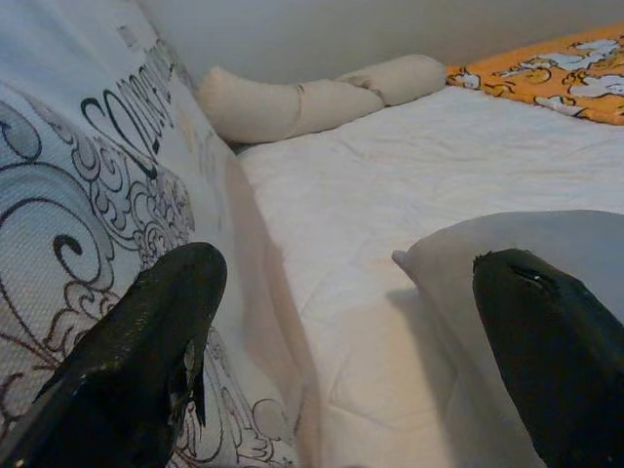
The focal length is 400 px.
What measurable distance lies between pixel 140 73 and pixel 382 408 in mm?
431

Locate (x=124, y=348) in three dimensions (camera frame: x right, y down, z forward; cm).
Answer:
(-2.9, 1.7, 6.0)

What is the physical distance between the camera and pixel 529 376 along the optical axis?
0.08 meters

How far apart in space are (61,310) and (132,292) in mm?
66

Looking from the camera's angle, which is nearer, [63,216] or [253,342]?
[63,216]

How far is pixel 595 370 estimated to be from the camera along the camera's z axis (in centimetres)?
6.3

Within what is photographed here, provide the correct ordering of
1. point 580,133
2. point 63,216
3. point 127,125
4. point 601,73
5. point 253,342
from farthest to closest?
point 601,73 > point 580,133 > point 253,342 > point 127,125 > point 63,216

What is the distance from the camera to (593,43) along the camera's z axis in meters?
1.21

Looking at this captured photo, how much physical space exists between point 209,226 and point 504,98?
902 mm

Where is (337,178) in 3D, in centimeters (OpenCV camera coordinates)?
(4.4, -11.1, 79.1)

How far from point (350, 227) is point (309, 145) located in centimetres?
39.4

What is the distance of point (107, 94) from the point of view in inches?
11.12

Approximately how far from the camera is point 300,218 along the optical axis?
688 millimetres

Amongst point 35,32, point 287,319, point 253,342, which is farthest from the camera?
point 287,319

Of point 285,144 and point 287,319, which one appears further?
point 285,144

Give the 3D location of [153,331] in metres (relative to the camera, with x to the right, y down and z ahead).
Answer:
(-0.026, 0.016, 0.065)

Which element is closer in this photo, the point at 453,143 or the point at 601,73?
the point at 453,143

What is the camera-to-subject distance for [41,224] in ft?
0.44

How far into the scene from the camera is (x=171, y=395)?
0.229ft

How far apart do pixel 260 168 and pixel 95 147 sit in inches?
27.36

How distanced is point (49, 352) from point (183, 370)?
6.2 centimetres

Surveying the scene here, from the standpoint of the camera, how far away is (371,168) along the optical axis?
0.80m

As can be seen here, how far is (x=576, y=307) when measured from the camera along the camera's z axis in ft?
0.23
